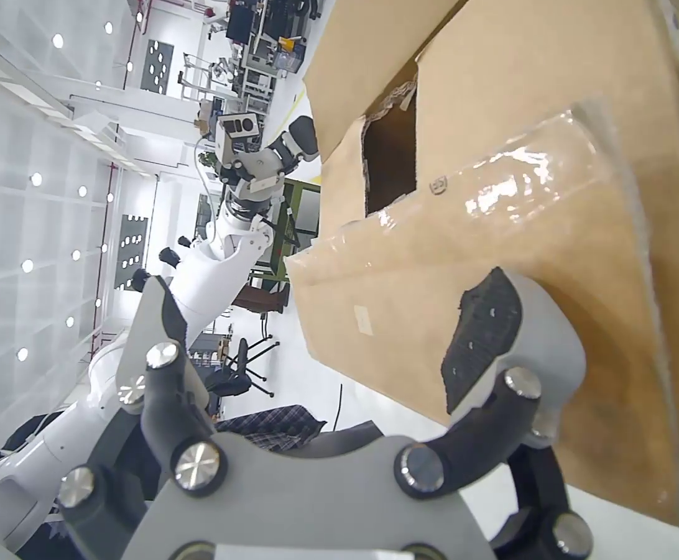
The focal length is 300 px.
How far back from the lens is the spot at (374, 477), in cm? 5.9 cm
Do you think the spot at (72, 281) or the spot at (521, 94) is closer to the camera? the spot at (521, 94)
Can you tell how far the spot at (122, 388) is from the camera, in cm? 7.8 cm
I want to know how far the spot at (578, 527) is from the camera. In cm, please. 6.1 cm
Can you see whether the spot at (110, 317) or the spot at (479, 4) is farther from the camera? the spot at (110, 317)
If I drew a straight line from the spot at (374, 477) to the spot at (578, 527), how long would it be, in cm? 4.7 cm
